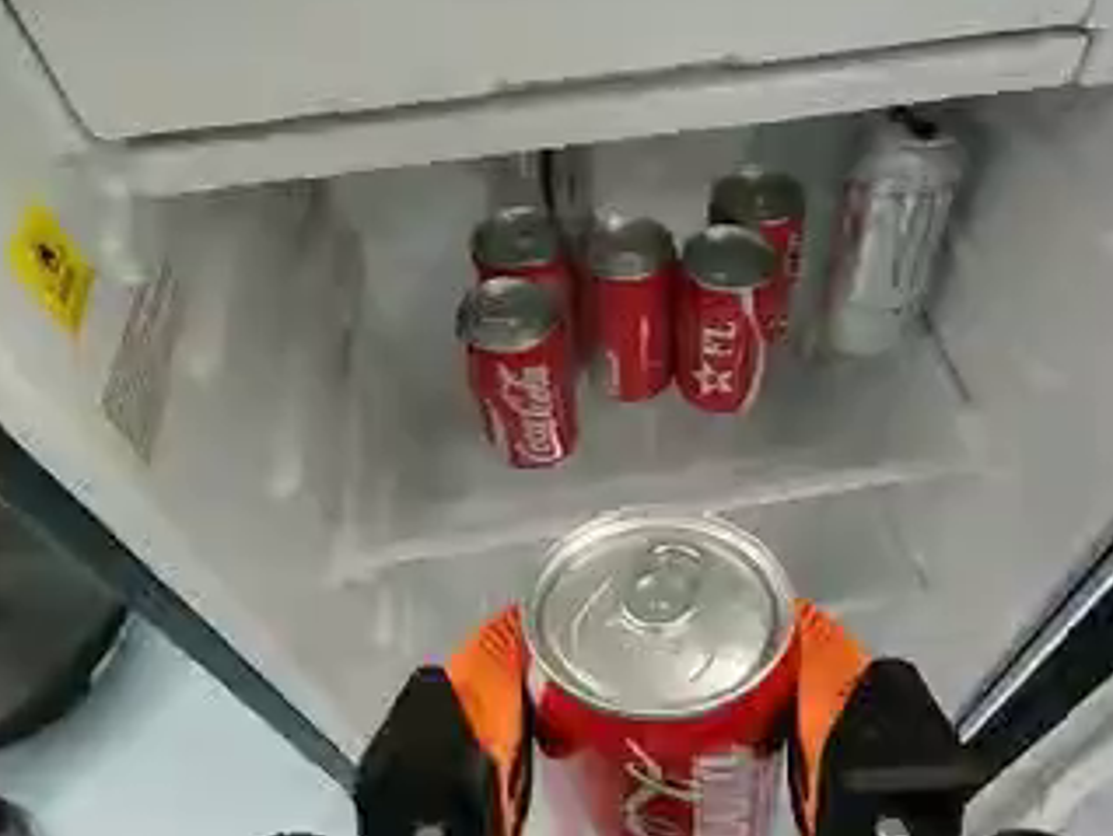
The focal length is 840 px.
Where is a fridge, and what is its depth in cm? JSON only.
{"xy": [103, 29], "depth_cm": 21.0}
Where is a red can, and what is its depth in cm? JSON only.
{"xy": [733, 267], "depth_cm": 42.7}
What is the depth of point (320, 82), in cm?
23.5
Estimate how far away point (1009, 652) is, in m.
0.506
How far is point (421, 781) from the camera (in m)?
0.133
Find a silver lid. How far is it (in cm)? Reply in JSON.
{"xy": [656, 613], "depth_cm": 17.0}
